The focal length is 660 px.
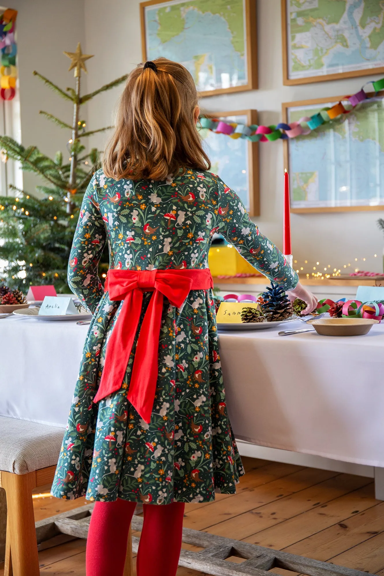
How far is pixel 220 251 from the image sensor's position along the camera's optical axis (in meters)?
3.62

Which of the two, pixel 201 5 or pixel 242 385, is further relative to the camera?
pixel 201 5

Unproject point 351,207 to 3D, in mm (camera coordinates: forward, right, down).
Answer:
(3363, 816, -410)

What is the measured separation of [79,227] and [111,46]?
3332mm

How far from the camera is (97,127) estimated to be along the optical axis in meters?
4.48

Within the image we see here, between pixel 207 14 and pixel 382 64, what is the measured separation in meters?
1.14

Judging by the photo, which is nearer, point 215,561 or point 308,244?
point 215,561

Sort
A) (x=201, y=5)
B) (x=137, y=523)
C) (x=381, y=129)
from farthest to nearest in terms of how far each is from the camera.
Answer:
(x=201, y=5), (x=381, y=129), (x=137, y=523)

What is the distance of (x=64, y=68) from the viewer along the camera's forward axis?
14.0 feet

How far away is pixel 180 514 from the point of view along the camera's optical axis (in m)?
1.30

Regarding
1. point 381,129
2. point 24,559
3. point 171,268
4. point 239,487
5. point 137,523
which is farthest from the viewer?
point 381,129

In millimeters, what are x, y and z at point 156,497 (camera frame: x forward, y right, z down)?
(1189, -65, 378)

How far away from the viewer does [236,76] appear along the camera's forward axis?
3.72 metres

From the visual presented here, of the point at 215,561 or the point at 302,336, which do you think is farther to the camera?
the point at 215,561

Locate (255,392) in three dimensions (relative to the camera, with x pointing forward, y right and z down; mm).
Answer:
(1324, 129, 210)

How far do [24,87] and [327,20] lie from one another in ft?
6.01

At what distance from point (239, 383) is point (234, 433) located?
11cm

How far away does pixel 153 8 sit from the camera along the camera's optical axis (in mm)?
4023

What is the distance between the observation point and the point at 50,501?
2.52 metres

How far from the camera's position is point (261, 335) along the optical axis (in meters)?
1.35

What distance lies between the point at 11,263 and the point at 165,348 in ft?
7.37

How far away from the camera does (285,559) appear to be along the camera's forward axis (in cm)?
179

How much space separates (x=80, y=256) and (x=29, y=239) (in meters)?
1.84
